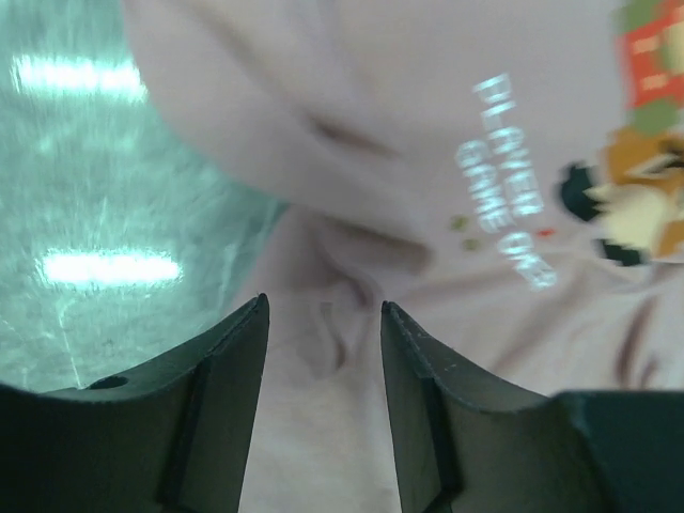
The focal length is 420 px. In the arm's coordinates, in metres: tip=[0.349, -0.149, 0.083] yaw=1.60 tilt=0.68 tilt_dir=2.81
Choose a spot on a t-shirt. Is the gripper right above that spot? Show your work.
T-shirt: pixel (473, 157)
Going straight down, the gripper lands at: (293, 261)
Offset right in the image ~ 0.095 m
Offset up in the image ~ 0.052 m
Image right, in the arm's axes = (cos(yaw), sin(yaw)) = (cos(1.60), sin(1.60)) = (-0.029, 1.000)
Image up, in the arm's axes = (-sin(yaw), cos(yaw)) = (-1.000, -0.029)
Move = offset right * image right + offset up * image up = 0.095 * (-0.029, 1.000) + 0.052 * (-1.000, -0.029) = (-0.055, 0.093) m
Target = tip + move = (0.349, -0.149) + (-0.055, 0.093) = (0.294, -0.056) m
Distance to move = sqrt((-0.055)**2 + 0.093**2) = 0.108 m
Lined up (within 0.02 m)? 0.108 >= 0.02, so no
